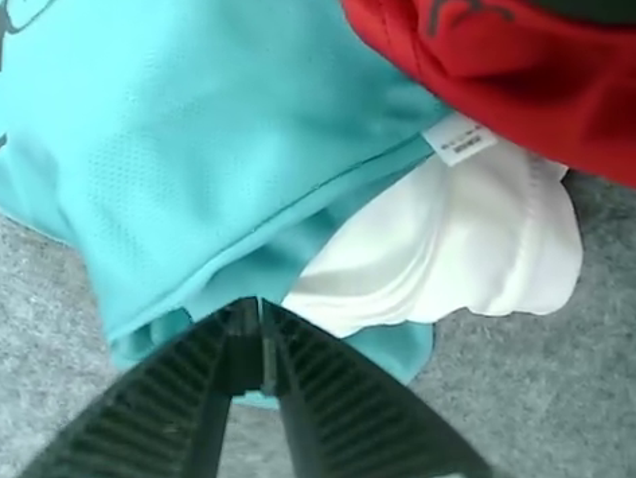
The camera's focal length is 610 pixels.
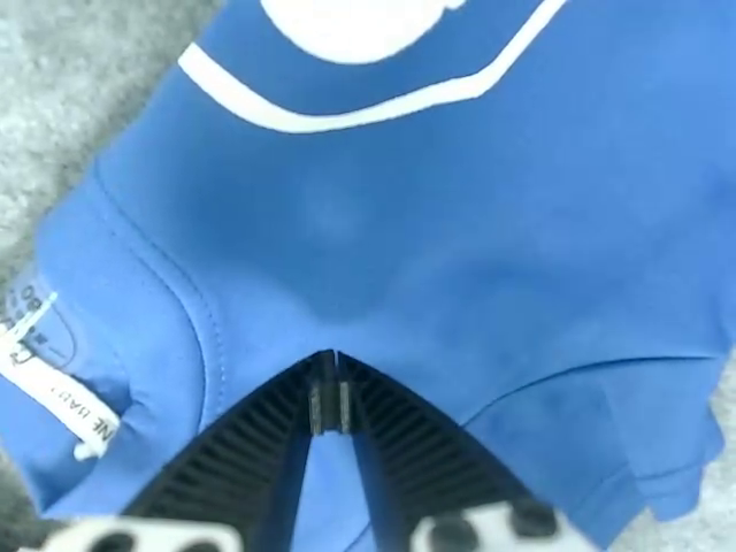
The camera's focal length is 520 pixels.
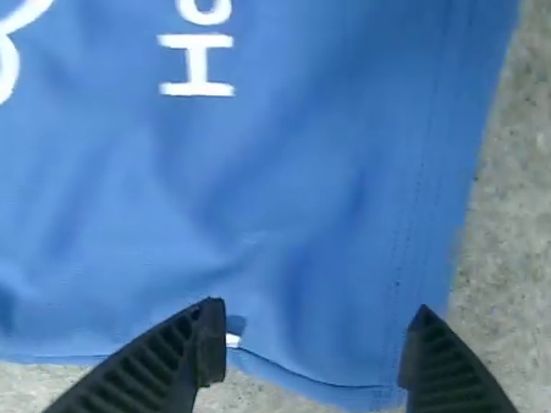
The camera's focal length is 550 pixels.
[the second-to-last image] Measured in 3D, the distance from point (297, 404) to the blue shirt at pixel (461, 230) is 5.5 centimetres.
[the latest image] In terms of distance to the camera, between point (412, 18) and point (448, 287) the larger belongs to point (448, 287).
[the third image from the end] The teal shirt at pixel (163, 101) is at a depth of 14.5 centimetres.
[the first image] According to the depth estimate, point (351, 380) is 10.5 centimetres from the camera.
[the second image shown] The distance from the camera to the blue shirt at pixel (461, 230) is 12.4 centimetres.
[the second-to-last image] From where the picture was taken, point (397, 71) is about 10.5 centimetres away.
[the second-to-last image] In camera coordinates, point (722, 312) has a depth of 13.5 centimetres.
